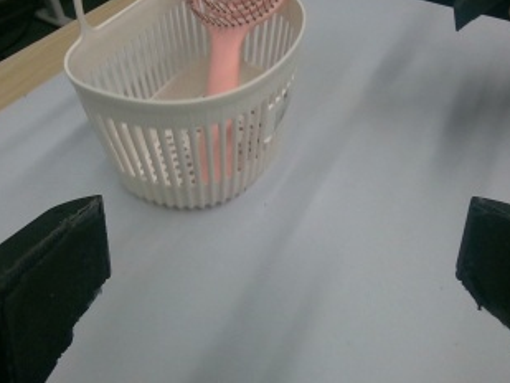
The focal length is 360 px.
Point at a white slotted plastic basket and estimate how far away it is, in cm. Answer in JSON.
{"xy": [136, 61], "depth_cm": 26.7}
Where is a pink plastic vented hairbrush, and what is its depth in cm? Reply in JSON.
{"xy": [230, 7], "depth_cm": 23.5}
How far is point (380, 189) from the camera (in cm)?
27.3
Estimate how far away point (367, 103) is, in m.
0.337
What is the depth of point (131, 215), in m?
0.252
